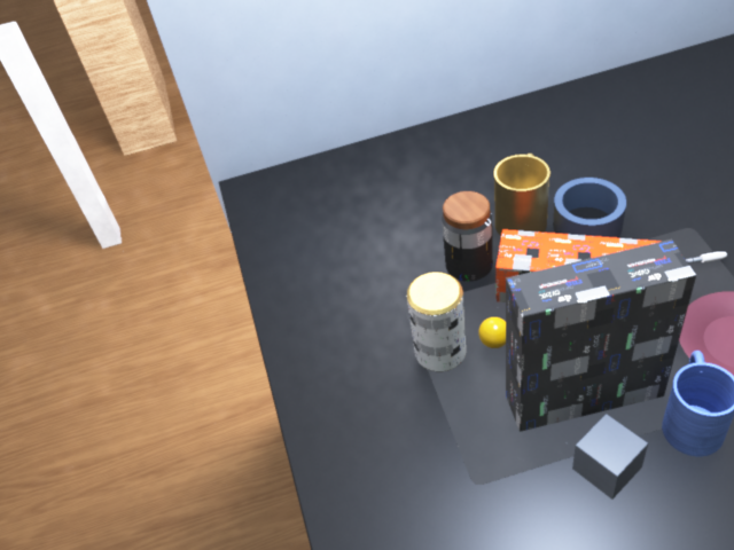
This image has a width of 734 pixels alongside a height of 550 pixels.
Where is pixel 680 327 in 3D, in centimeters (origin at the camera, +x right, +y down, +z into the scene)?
(33.3, 5.5, 83.4)

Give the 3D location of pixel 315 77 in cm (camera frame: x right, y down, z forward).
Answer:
(-8.1, -31.3, 124.8)

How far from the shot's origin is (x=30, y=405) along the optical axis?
198.8cm

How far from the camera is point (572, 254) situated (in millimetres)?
1009

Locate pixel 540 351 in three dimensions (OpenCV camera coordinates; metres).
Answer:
(0.180, 0.079, 0.816)

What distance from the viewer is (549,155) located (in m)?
1.249

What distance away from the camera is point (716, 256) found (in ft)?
3.462

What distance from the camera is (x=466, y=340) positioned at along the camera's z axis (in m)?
1.026

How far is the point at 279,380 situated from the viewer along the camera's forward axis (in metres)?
1.022

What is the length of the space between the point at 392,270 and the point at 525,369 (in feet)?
1.104

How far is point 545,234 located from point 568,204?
132 mm

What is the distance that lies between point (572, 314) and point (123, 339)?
1.570m

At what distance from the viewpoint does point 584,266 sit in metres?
0.800

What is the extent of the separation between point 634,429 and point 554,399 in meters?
0.107

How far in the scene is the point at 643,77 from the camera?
4.440 feet

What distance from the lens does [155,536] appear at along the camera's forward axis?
170.3 centimetres

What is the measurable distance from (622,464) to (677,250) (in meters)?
0.231

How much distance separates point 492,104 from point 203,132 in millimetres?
491
